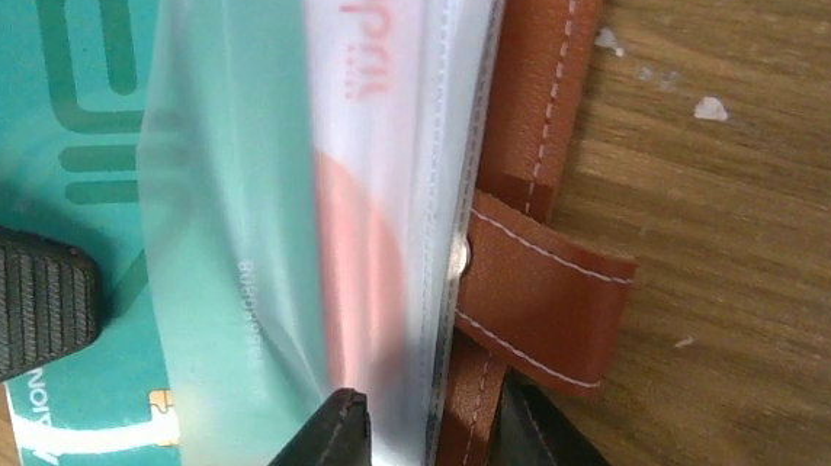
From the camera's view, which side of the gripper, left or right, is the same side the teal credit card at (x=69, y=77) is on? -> left
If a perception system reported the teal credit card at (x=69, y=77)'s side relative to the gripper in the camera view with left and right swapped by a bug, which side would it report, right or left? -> right
